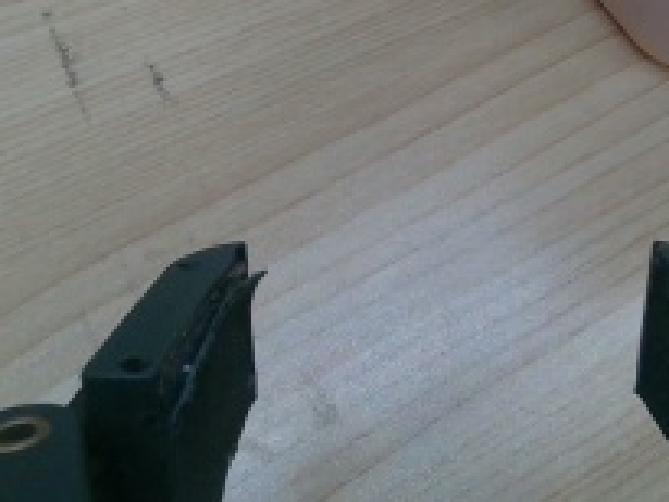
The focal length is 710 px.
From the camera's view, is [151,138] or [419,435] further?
[151,138]

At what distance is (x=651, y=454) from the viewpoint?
0.15 meters

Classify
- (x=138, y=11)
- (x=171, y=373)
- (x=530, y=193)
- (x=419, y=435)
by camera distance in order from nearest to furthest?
(x=171, y=373) < (x=419, y=435) < (x=530, y=193) < (x=138, y=11)

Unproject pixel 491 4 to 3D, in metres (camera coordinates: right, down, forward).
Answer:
(0.045, -0.071, 0.201)

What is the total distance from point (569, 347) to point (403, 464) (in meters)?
0.05

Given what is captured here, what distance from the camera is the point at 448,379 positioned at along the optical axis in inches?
6.26

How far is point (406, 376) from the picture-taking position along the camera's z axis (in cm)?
16.0

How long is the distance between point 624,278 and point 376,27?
0.10m

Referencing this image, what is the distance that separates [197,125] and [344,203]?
0.149 feet

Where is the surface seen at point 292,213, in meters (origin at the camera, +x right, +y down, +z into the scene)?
(-0.010, -0.009, 0.178)

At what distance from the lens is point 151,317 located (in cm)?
8.1

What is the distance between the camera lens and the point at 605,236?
0.560ft

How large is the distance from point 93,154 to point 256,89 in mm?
46

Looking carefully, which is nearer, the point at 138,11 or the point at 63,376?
the point at 63,376

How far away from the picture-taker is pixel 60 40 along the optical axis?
20.3cm

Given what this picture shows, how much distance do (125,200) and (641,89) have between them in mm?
139

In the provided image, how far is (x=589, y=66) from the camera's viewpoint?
0.625 ft

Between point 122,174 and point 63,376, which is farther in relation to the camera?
point 122,174

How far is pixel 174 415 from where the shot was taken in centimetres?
7.3

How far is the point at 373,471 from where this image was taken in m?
0.15

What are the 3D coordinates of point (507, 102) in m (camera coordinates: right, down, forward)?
(0.046, -0.040, 0.188)

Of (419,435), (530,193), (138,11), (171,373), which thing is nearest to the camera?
(171,373)
